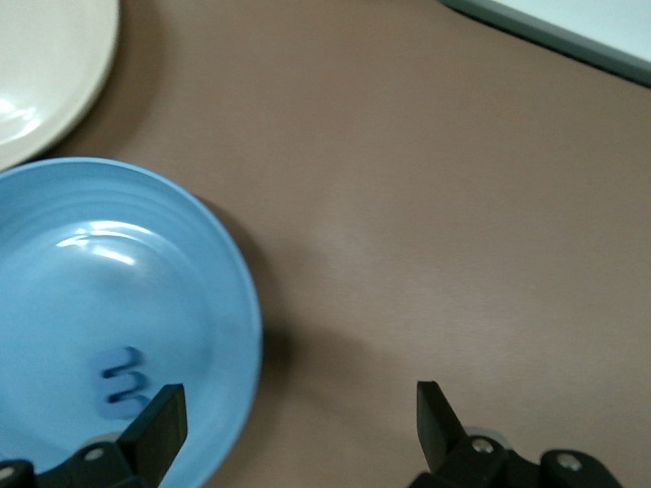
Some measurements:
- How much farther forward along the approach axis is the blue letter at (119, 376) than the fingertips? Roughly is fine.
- 5 centimetres
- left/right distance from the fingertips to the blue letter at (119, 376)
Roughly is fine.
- Left: 10 centimetres
